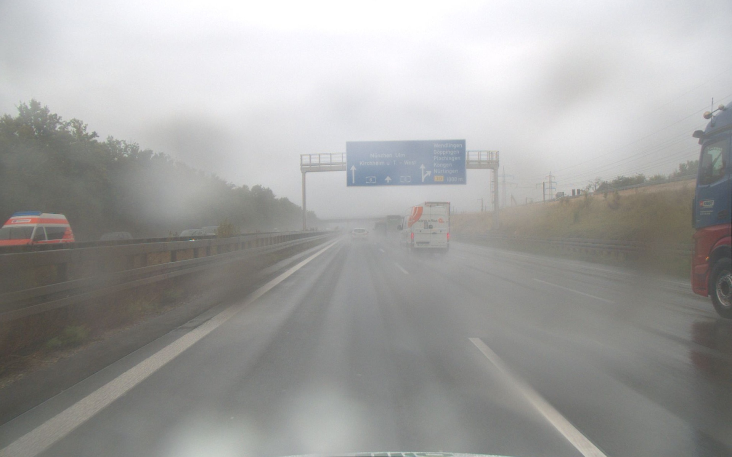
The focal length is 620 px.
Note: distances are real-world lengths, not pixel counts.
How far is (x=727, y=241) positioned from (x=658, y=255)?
53.5 ft

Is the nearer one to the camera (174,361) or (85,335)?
(174,361)

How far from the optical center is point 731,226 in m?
10.8

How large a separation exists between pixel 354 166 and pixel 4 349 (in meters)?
60.4

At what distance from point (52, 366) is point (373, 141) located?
200 feet

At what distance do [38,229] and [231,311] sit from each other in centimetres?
2031

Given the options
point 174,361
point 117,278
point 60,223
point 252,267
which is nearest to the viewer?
point 174,361

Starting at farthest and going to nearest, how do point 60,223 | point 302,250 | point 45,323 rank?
point 302,250 > point 60,223 > point 45,323

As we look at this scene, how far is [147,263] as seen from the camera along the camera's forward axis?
39.8 feet

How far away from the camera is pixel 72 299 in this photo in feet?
27.0

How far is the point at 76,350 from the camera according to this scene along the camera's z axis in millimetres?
7746

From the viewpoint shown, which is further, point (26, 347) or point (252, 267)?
point (252, 267)

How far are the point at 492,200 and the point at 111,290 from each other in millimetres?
59135

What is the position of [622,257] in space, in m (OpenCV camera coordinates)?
(11.56, 1.43, 28.37)

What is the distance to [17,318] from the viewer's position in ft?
23.7

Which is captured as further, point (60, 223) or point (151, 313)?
point (60, 223)

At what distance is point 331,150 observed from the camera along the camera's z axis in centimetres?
6645

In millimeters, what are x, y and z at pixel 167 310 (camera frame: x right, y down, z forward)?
(-3670, 1462, 11058)

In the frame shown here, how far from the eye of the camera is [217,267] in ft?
57.1

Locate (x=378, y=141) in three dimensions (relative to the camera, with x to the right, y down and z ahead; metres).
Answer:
(0.67, -8.65, 66.63)

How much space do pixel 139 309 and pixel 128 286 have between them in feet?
1.47

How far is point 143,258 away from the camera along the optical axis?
12405 millimetres

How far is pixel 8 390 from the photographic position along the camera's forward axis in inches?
238
